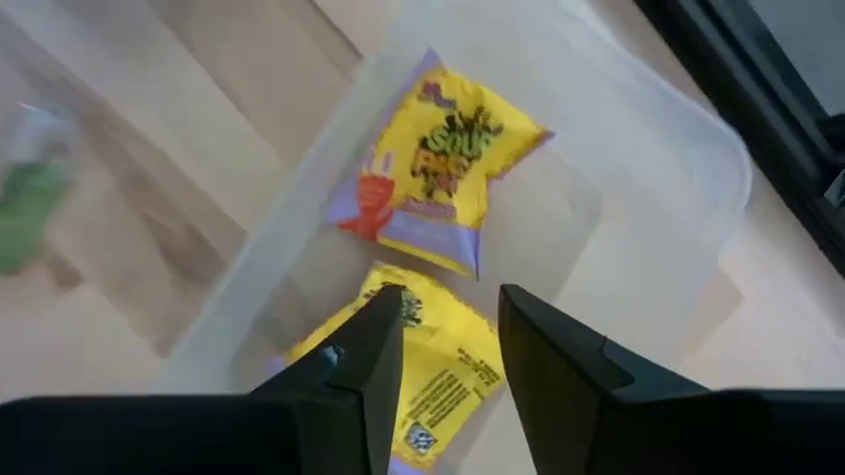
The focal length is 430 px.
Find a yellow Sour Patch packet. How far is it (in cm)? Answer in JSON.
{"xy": [456, 136], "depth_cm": 16.8}
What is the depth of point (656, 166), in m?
0.21
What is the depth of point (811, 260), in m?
0.23
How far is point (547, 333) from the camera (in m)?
0.08
